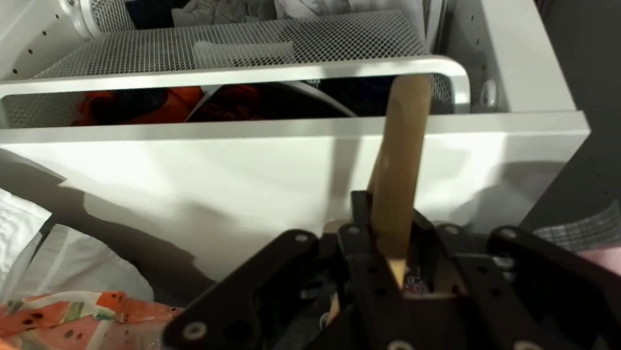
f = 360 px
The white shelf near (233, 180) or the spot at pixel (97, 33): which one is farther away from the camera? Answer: the spot at pixel (97, 33)
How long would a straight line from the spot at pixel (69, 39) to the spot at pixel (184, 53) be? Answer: about 20.4 centimeters
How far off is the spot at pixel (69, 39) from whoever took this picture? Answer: about 44.9 centimeters
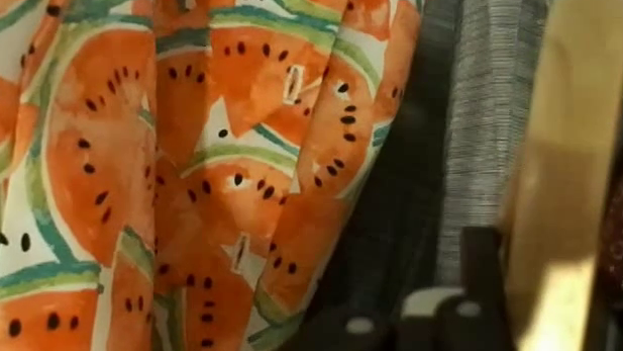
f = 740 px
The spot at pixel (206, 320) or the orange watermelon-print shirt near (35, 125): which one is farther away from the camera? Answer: the spot at pixel (206, 320)
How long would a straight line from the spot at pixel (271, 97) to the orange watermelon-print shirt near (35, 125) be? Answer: about 15.1 centimeters
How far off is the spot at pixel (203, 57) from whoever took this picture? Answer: about 40.4 centimeters
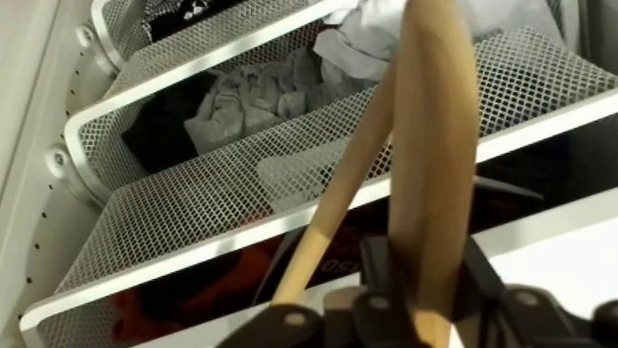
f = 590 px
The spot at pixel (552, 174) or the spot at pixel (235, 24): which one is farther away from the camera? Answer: the spot at pixel (235, 24)
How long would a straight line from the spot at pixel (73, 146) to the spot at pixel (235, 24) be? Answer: about 18.3 centimeters
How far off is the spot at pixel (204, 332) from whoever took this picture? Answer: about 30.9 centimeters
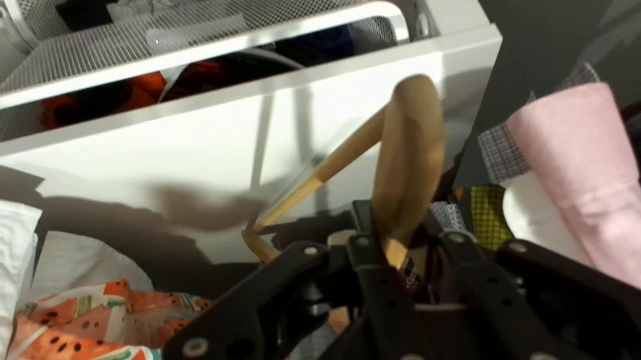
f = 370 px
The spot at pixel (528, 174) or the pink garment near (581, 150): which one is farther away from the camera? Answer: the spot at pixel (528, 174)
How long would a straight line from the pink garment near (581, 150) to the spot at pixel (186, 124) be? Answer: about 27.0 centimeters
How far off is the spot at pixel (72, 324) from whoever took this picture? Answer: about 29.3 centimeters
